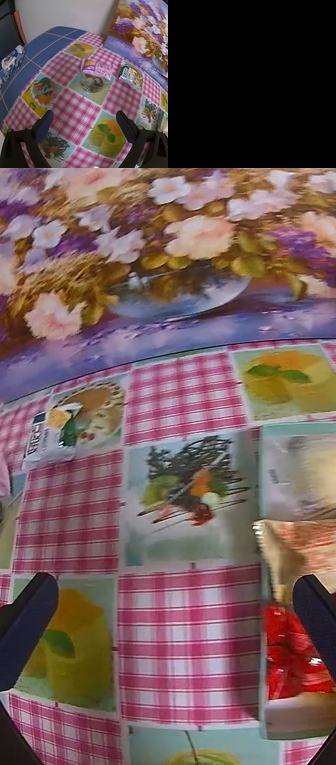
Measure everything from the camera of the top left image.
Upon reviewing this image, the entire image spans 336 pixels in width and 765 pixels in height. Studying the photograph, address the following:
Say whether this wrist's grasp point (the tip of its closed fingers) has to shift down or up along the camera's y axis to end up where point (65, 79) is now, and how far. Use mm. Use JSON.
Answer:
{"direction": "up", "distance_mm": 59}

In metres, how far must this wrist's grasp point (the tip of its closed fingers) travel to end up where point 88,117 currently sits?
0.09

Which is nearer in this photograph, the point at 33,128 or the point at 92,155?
the point at 33,128

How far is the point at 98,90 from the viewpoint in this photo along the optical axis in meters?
0.24

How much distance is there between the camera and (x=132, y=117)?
0.666 ft

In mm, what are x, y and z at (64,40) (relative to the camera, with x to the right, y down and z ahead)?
(-107, -240, 378)

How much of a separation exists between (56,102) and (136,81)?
30.3cm

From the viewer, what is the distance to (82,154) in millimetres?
149

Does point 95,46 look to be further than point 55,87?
Yes

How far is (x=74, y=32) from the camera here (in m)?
0.44

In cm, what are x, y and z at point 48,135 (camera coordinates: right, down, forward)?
(-9.8, 14.1, 16.9)

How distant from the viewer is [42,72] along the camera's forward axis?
0.879ft

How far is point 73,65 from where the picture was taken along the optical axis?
288 millimetres

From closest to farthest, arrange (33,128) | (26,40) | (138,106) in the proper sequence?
(33,128) < (138,106) < (26,40)

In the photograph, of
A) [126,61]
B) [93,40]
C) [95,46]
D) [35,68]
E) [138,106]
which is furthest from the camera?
[93,40]

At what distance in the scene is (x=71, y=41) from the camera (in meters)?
0.37

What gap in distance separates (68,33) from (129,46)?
0.37 metres

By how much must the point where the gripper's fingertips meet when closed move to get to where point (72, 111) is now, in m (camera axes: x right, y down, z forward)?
(-0.032, 0.033, 0.081)

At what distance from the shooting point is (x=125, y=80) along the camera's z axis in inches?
9.67

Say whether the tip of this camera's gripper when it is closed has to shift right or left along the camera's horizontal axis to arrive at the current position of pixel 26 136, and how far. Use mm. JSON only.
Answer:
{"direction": "left", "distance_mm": 54}

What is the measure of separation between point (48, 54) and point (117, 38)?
32.2 centimetres

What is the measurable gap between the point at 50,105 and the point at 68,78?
4.03 inches

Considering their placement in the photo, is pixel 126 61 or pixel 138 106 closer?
pixel 138 106

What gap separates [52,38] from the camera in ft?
1.28

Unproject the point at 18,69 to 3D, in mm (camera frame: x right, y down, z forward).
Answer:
(-308, -74, 276)

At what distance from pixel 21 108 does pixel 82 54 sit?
1.035ft

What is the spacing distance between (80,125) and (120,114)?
13.3 centimetres
